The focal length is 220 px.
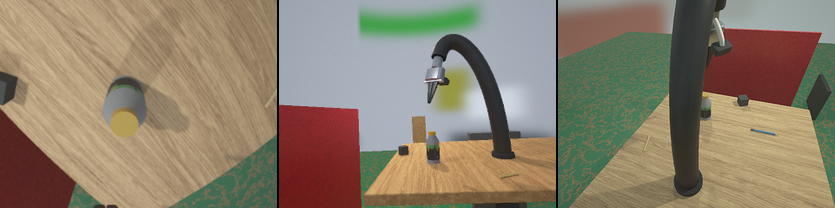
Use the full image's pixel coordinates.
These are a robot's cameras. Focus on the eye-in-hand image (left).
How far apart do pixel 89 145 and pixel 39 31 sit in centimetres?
21.2

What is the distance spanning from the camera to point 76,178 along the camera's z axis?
0.397 metres

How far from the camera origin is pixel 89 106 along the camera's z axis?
0.350 meters

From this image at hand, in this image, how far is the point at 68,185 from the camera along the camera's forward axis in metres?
0.836

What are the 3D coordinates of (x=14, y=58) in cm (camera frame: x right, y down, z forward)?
(-20.2, -8.0, 31.6)

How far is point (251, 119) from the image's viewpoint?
37.1 centimetres

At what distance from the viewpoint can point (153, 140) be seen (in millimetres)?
376

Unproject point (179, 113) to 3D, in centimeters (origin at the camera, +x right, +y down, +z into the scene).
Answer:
(6.9, 1.6, 36.2)

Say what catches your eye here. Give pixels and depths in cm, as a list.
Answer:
- block (0, 88): 29.0 cm
- bottle (124, 106): 23.7 cm

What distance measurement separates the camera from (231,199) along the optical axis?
5.429ft

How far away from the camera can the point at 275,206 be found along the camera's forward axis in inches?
68.57

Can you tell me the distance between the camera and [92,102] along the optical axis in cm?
34.8
